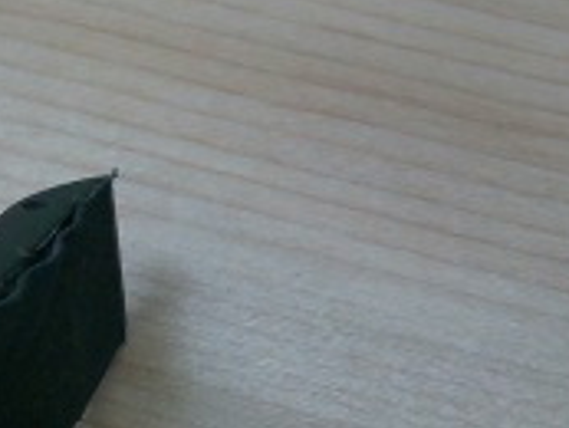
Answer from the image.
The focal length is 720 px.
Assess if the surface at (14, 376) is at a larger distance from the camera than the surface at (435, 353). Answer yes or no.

no

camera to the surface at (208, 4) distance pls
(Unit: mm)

127

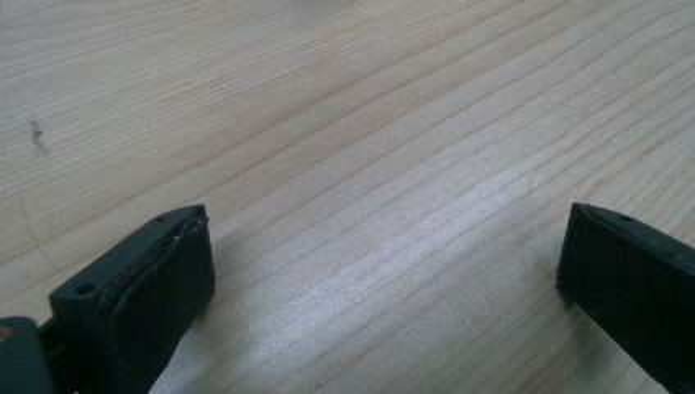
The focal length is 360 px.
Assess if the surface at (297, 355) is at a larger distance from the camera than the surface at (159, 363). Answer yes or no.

yes

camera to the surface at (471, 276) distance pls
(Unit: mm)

97

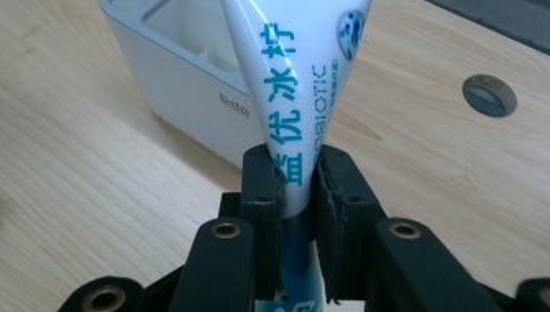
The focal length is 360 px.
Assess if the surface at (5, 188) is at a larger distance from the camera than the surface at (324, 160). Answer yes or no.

yes

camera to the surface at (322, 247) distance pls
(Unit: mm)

90

